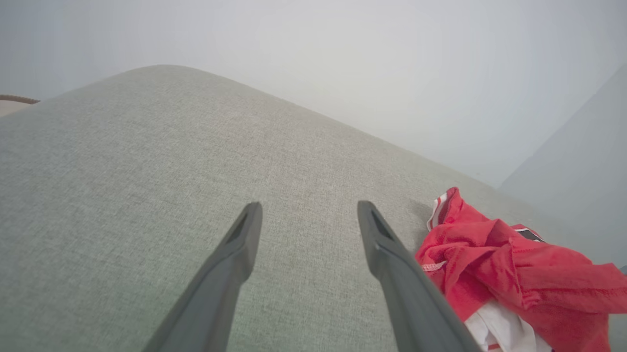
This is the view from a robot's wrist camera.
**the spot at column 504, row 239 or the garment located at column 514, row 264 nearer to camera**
The garment located at column 514, row 264.

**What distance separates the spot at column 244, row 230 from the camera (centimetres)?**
Roughly 8.7 centimetres.

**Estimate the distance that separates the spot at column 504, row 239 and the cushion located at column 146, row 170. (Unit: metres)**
Roughly 0.341 metres.

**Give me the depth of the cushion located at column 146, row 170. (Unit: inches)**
Roughly 8.5 inches.

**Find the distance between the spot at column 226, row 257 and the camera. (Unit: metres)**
Roughly 0.075 metres.

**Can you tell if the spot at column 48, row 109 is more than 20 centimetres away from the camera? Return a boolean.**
True

